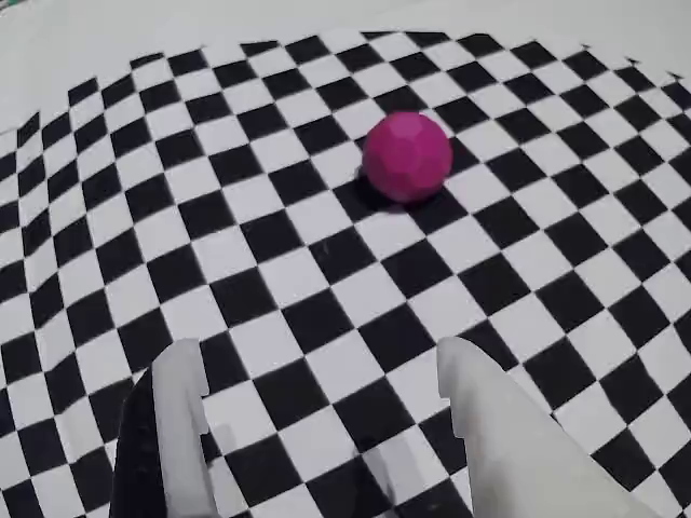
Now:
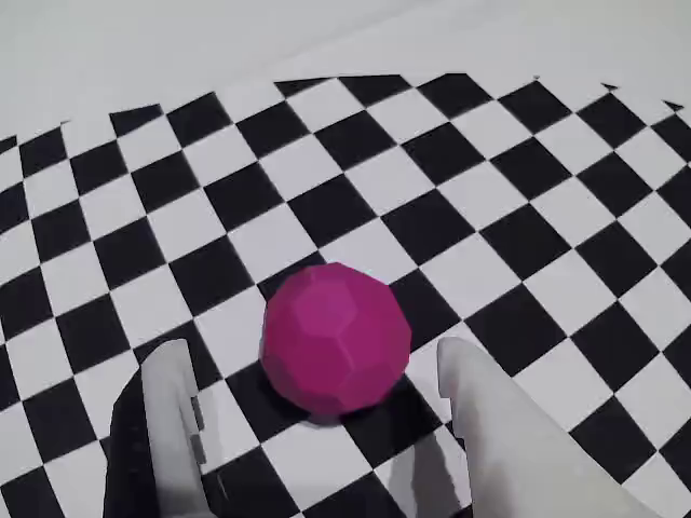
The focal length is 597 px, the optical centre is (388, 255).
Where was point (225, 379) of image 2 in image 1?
[331, 189]
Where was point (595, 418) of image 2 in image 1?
[566, 222]
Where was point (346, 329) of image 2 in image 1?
[417, 136]
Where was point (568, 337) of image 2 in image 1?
[548, 177]
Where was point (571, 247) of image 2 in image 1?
[552, 132]
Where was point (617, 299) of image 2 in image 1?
[581, 162]
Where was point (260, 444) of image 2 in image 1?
[354, 223]
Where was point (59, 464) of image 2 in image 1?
[204, 242]
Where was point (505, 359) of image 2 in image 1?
[508, 185]
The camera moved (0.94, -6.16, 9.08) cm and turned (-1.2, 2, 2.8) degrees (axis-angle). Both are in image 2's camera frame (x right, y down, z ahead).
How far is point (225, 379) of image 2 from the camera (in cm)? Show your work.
Match in image 1: (331, 189)
Lens distortion: too large to triangulate
Estimated depth ~ 14.4 cm
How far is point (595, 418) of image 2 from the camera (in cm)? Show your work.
Match in image 1: (566, 222)
Lens distortion: too large to triangulate
Estimated depth ~ 13.5 cm
